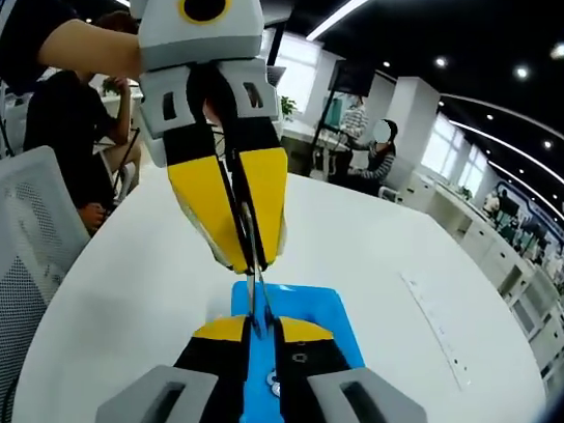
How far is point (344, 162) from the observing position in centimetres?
240.9

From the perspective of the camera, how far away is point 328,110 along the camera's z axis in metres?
1.742

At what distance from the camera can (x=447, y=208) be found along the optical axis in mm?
2559

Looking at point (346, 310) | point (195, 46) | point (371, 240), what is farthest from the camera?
point (371, 240)

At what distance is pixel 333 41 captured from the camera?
3.362 metres

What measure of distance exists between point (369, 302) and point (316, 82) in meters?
4.494

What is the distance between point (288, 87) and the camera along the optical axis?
383.8 centimetres

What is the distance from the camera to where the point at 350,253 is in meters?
0.424

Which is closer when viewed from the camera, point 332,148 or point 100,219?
point 100,219

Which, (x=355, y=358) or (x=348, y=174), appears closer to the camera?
(x=355, y=358)

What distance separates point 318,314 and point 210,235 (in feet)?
0.725

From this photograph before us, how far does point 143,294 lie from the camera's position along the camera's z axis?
20.5cm

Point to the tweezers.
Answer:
(254,281)

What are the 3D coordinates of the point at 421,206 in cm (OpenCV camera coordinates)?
(198.6, -8.0, 266.2)

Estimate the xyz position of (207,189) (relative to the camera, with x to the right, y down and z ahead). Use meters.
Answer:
(-0.027, -0.008, 0.078)

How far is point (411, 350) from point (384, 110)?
5.006 m

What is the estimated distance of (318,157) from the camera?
7.881ft

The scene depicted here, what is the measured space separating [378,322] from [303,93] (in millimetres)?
4429
